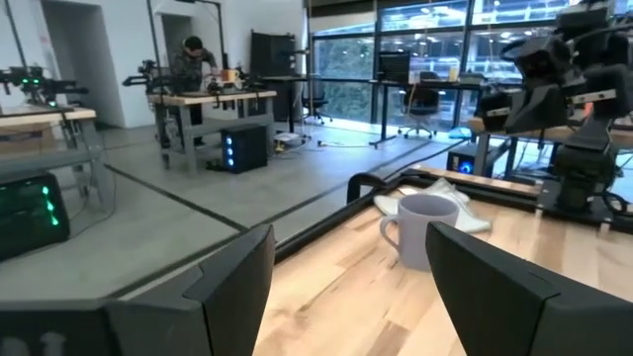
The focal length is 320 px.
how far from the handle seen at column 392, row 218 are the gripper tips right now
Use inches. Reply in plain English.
From the end effector fingertips to the handle seen at column 392, row 218 it is 16.1 inches.
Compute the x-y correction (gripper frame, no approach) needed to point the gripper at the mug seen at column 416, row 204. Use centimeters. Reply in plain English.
The in-plane displacement from the gripper axis to the mug seen at column 416, row 204 amounts to 14.6 centimeters right and 15.8 centimeters down.
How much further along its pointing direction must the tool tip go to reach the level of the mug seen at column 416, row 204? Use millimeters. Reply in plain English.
For the fingertips to be even with the mug seen at column 416, row 204, the arm must advance 382 millimeters.
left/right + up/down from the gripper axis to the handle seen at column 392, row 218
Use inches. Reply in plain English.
In the gripper frame, pointing the fingers straight at the handle seen at column 392, row 218 calls for a shift of 4.0 inches right and 6.7 inches down.
